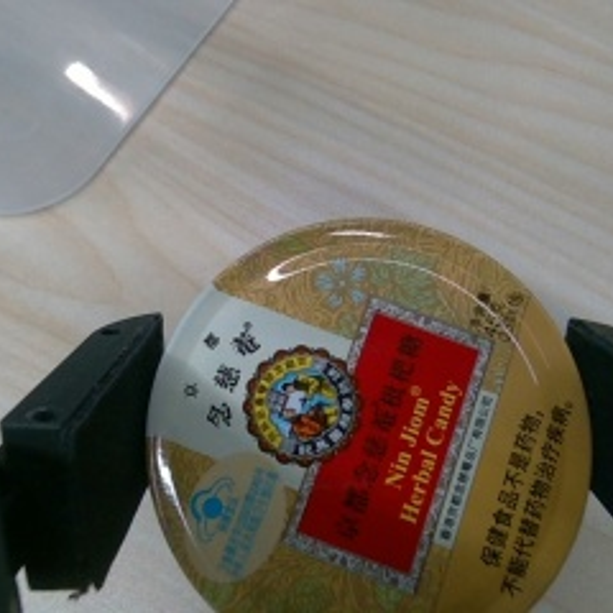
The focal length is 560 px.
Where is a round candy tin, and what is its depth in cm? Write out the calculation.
Location: (369, 417)
Opposite edges: (151, 415), (586, 415)
Size in pixels = 586 − 151 = 435 px
Physical size ≈ 5.8 cm
Distance = focal length × physical size / size in pixels = 560 × 5.8 / 435 = 7.5 cm
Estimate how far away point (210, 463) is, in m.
0.072
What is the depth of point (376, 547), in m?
0.070
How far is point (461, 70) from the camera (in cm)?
16.4
